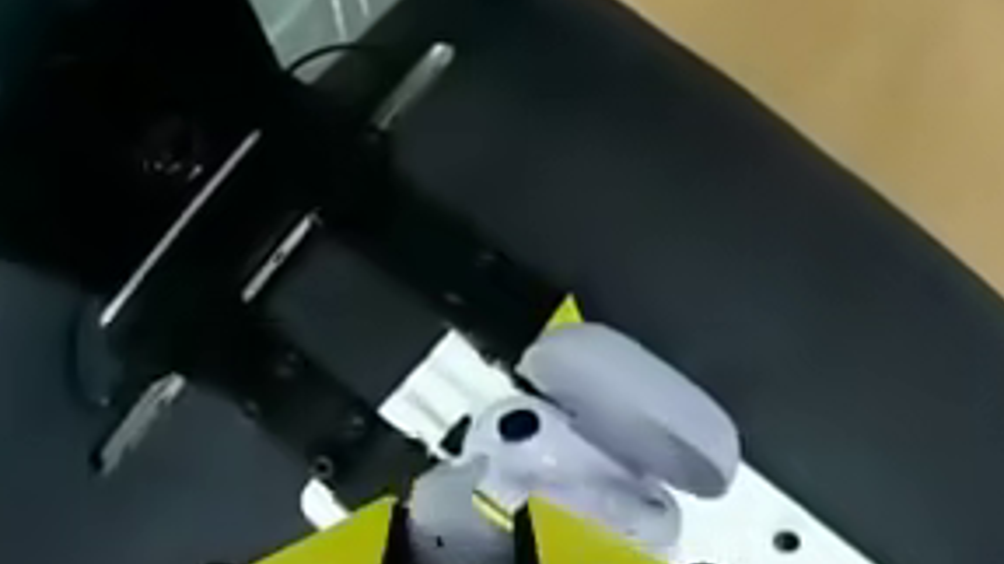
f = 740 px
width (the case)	20 mm
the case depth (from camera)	136 mm
